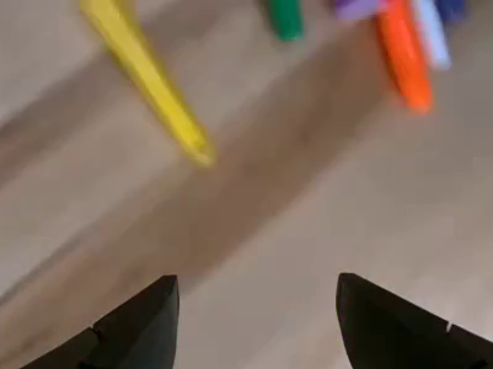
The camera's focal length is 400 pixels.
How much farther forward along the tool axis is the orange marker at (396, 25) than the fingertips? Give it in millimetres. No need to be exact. Around 78 mm forward.
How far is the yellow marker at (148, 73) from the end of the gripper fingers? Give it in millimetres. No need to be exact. Looks like 81 mm.
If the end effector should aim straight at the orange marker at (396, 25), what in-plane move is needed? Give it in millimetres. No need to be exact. 57 mm to the right and 73 mm up, then it's aligned.
